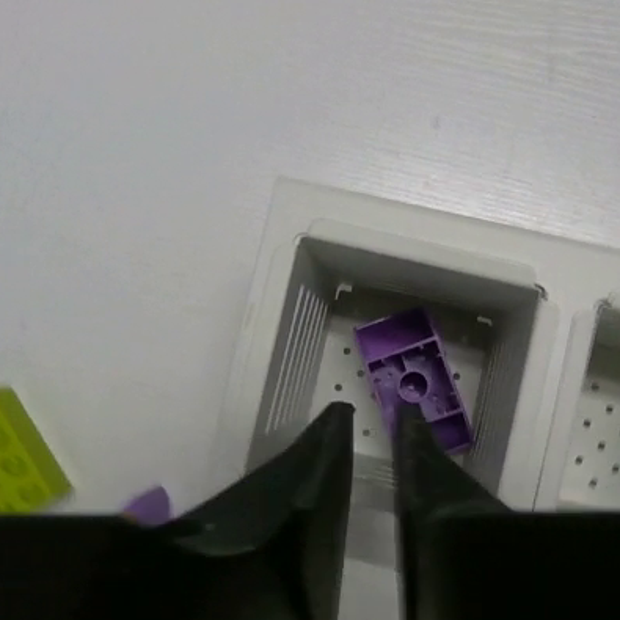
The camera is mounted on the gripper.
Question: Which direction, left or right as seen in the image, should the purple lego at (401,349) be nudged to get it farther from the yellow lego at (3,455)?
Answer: right

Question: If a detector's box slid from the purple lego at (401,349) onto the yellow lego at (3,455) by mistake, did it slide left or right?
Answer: left

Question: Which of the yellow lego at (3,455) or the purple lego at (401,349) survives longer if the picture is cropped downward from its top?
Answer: the yellow lego

